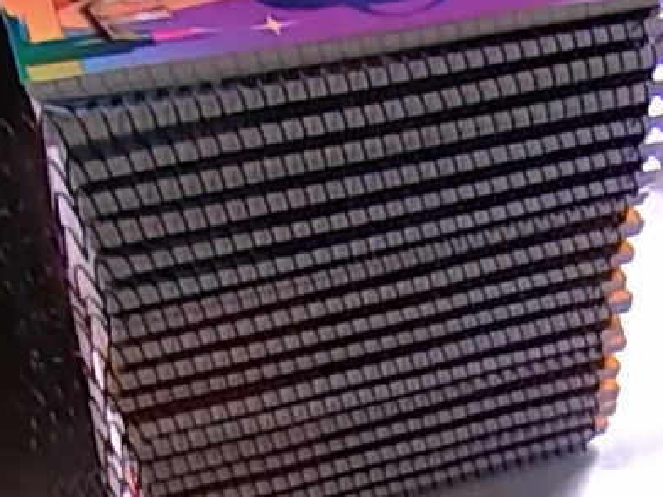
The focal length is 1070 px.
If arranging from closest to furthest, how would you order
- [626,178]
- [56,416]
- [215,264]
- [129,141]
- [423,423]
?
[129,141]
[215,264]
[626,178]
[423,423]
[56,416]

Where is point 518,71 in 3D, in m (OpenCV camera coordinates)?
(0.059, -0.055, 0.335)

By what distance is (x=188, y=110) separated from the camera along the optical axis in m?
0.30

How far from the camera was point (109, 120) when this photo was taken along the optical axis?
29.5 centimetres

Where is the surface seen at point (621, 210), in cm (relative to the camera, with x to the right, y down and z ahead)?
(10.6, -1.4, 38.6)

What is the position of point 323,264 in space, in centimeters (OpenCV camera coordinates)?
(-0.2, 0.5, 35.2)

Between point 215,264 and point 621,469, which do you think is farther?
point 621,469

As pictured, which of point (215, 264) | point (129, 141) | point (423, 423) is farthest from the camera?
point (423, 423)

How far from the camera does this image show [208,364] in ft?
1.19

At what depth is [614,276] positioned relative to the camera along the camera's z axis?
0.40 meters

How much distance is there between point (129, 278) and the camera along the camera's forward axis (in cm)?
32.9

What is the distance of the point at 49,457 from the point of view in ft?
4.72

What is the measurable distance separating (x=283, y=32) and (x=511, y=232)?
11.3 cm

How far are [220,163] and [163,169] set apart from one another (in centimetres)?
1.7

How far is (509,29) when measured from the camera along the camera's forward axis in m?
0.33

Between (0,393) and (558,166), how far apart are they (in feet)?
4.19

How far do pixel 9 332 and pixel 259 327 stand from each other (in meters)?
1.23

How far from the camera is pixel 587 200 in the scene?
37.8 cm

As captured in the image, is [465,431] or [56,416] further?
[56,416]

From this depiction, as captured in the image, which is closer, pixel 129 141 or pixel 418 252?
pixel 129 141

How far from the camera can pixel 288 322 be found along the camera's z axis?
363 mm

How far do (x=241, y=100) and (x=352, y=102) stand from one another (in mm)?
34

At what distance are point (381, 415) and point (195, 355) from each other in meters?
0.09
